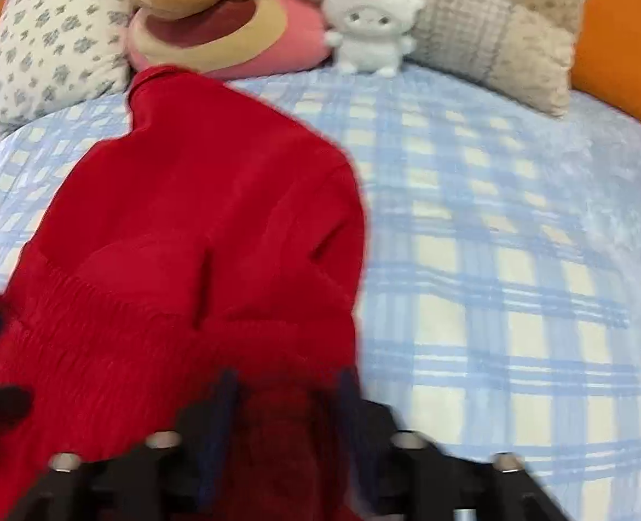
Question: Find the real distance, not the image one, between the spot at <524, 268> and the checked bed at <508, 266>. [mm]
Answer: 14 mm.

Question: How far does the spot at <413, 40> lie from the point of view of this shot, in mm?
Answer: 386 mm.

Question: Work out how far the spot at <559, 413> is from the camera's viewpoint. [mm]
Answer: 143 mm.

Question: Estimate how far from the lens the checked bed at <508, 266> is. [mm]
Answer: 208 mm.

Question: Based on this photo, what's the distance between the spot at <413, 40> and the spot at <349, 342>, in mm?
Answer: 434 mm.

